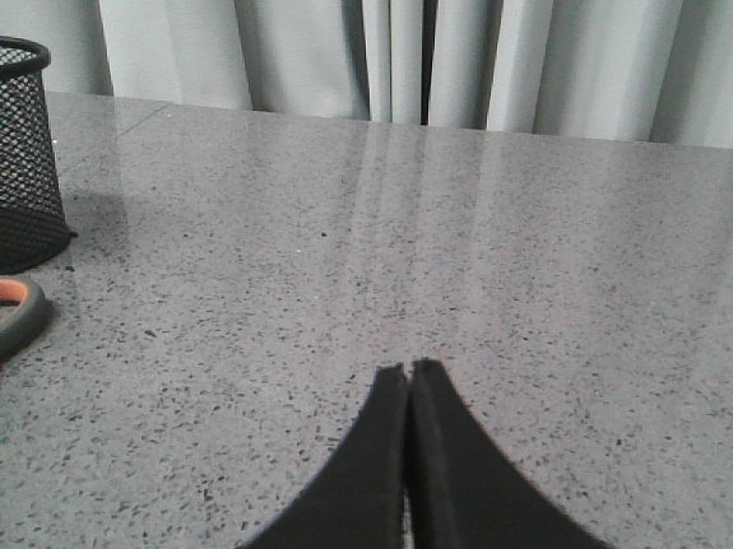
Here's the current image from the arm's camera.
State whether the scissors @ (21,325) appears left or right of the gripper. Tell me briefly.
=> Easy: left.
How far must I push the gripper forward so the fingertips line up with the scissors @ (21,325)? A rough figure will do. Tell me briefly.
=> About 12 centimetres, forward only.
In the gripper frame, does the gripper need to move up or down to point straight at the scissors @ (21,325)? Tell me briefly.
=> The gripper should go down.
